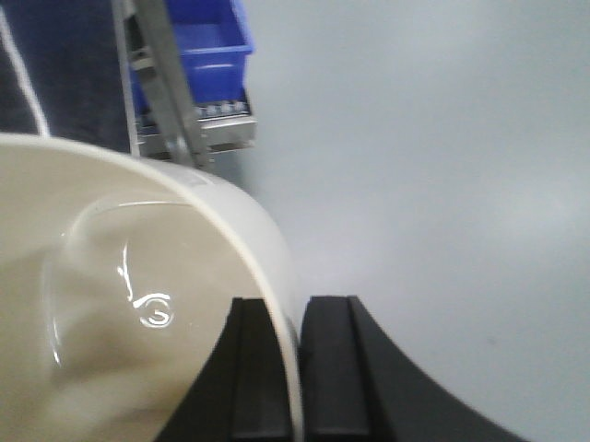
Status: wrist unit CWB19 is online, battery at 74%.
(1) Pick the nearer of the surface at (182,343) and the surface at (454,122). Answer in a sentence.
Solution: Of the two, the surface at (182,343) and the surface at (454,122), the one nearest the camera is the surface at (182,343).
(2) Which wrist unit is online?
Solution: The wrist unit that is online is CWB19.
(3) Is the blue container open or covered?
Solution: Open at the top
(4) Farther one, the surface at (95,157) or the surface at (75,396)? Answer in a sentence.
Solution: Of the surface at (95,157) and the surface at (75,396), the more distant from the viewpoint is the surface at (75,396).
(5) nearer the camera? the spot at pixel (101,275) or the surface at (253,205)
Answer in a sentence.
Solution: In the comparison between the spot at pixel (101,275) and the surface at (253,205), the closer to the camera is the surface at (253,205).
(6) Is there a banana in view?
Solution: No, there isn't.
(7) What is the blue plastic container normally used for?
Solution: It is normally used for holding or storing things.
